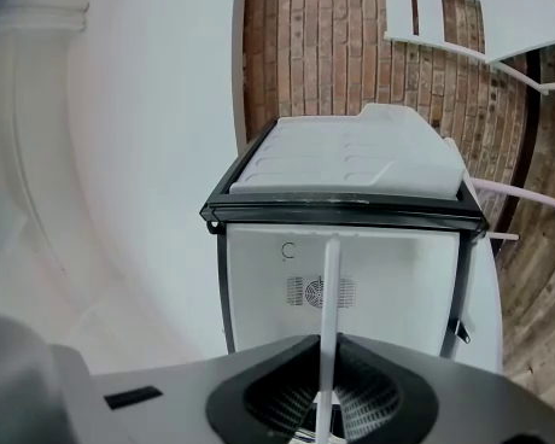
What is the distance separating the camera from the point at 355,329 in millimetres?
446

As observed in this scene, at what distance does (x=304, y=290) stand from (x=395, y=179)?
1.283 ft

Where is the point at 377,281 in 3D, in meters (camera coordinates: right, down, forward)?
(0.267, 0.162, 0.428)

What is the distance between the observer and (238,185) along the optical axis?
305mm

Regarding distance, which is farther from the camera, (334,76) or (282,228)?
(334,76)

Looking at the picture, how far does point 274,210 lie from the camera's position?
0.896ft

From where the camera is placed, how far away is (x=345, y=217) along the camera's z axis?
245 millimetres

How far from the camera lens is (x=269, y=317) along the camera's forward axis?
503 mm

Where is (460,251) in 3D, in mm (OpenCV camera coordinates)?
(301, 41, 205)

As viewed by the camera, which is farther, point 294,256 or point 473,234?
point 294,256

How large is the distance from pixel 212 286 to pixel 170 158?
0.82m

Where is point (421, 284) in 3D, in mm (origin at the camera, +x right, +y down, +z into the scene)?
(316, 135, 307)

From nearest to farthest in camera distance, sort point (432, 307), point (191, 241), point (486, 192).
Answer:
point (432, 307) → point (486, 192) → point (191, 241)

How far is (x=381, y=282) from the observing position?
422 millimetres

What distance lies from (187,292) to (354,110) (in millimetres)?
1602

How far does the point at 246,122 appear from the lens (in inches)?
32.65

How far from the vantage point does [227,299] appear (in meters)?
0.34

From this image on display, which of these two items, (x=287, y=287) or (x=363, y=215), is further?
(x=287, y=287)

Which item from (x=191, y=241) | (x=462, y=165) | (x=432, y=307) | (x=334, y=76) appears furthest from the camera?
(x=191, y=241)

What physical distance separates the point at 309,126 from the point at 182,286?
1.42 m

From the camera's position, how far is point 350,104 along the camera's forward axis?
26.00 inches

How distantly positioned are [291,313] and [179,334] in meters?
2.10

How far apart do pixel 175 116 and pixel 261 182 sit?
0.78m
